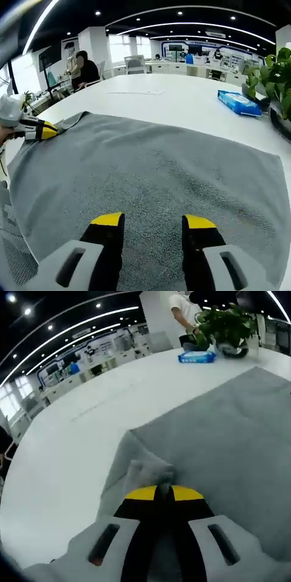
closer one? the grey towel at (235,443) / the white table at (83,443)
The grey towel.

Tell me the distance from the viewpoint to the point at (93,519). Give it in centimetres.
It's about 12.9 cm away.

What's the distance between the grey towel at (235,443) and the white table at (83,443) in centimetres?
Approximately 27.5 cm.

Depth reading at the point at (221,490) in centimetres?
About 11.4 cm.

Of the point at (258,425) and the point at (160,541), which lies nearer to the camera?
The point at (160,541) is nearer the lens.

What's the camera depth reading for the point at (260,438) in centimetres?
The point at (260,438) sits about 13.4 cm away.

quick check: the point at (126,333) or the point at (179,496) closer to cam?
The point at (179,496), it seems.

